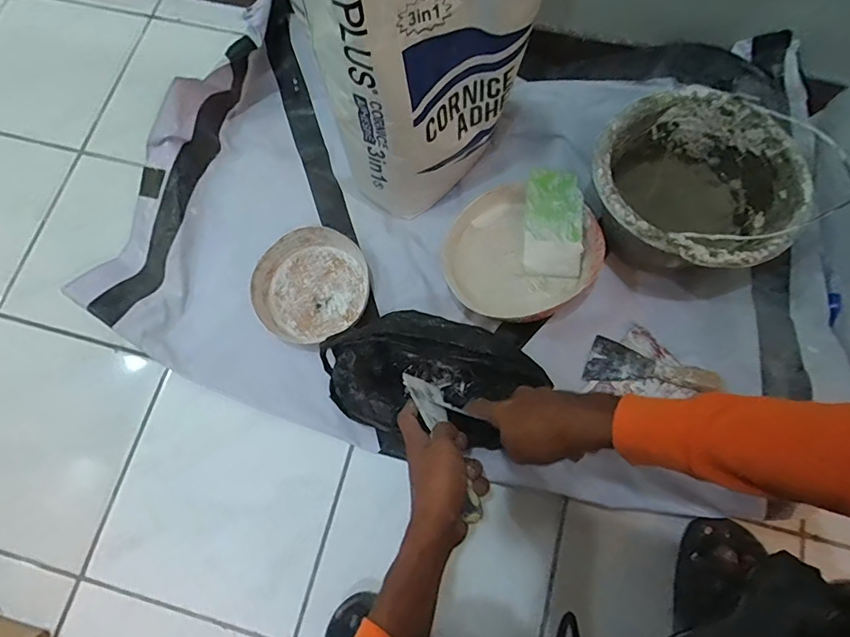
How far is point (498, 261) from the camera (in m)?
0.660
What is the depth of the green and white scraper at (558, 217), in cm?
69.8
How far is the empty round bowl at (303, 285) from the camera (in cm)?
72.1
